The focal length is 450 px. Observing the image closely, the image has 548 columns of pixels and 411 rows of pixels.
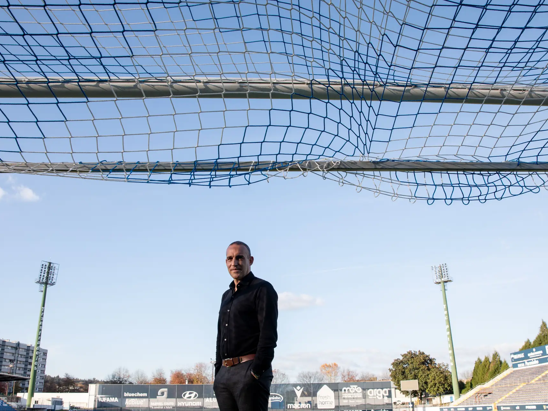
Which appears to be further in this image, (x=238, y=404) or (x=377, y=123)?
(x=377, y=123)

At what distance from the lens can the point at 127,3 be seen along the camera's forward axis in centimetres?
249

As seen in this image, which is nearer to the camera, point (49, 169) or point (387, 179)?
point (49, 169)

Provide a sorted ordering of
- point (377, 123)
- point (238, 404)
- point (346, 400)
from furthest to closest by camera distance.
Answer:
point (346, 400) → point (377, 123) → point (238, 404)

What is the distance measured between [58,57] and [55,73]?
0.43 ft

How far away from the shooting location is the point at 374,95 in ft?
10.6

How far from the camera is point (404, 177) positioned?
3.77 meters

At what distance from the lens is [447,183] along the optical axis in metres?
3.82

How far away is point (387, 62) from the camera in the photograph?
3084 millimetres

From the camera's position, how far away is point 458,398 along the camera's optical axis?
26466mm

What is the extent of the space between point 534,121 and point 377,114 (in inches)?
52.0

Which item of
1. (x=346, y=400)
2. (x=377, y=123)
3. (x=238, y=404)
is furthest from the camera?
(x=346, y=400)

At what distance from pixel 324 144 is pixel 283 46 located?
0.77m

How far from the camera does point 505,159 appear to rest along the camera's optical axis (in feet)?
12.4

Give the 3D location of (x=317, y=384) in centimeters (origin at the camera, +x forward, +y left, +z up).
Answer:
(2807, -272, -1112)

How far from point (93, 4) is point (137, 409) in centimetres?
3042

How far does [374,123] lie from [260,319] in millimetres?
1862

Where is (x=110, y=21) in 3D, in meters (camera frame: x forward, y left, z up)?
(2.71, 0.98, 1.10)

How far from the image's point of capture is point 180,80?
3.07 meters

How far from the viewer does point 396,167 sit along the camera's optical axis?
3.48 m

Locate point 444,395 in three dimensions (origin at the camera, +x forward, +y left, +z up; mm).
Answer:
(33349, -12586, -14060)

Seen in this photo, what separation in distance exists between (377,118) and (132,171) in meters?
1.86
